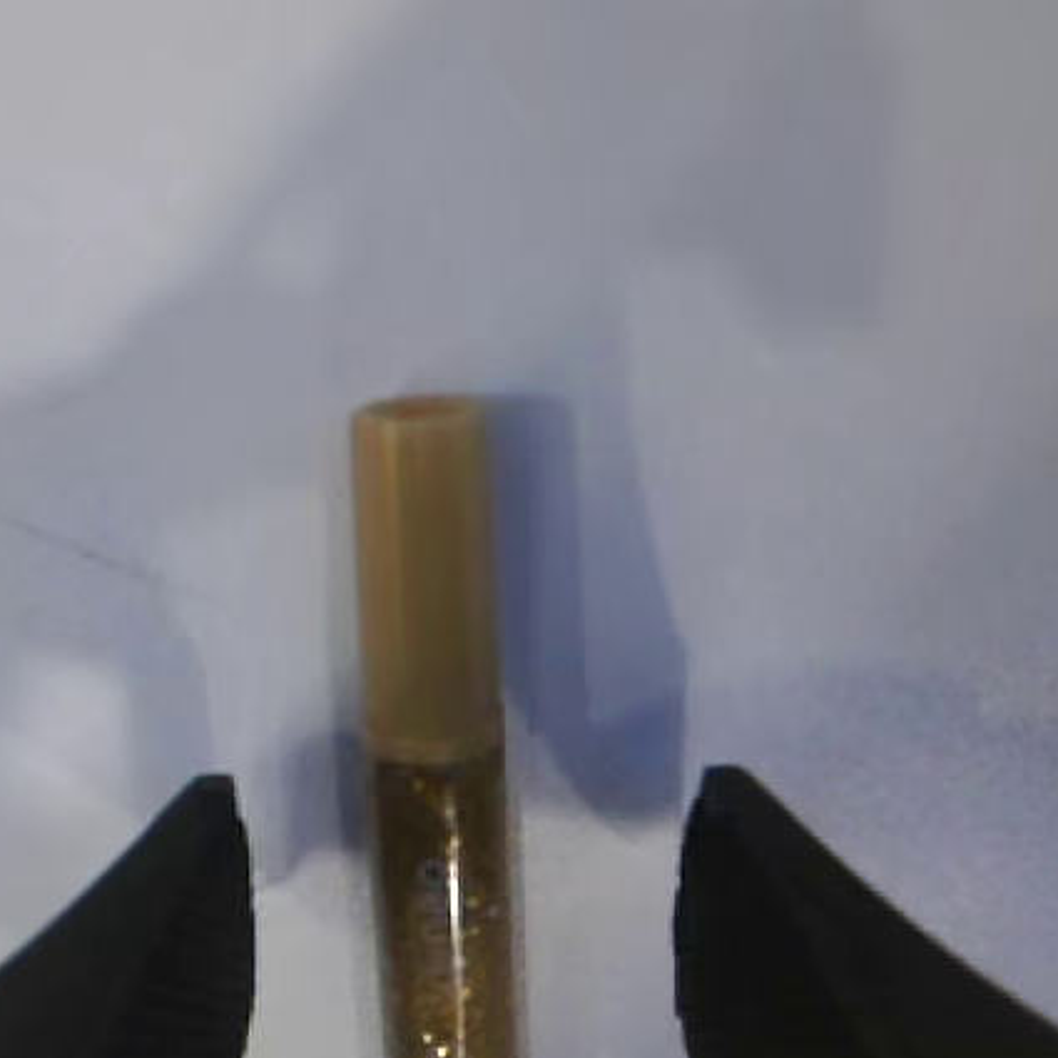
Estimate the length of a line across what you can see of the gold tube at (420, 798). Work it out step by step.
Actual size ≈ 1.3 cm
Edge pixels: (372, 802), (507, 793)
Apparent size = √((507 - 372)² + (802 - 793)²) = 135 px
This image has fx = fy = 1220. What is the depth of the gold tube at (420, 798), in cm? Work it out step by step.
Depth = focal length × actual size / apparent size = 1220 × 1.3 / 135 = 11.7 cm
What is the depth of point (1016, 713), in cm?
12.4
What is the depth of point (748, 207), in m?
0.11
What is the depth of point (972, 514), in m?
0.12
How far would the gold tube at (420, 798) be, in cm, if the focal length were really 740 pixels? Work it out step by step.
Depth = focal length × actual size / apparent size = 740 × 1.3 / 135 = 7.1 cm
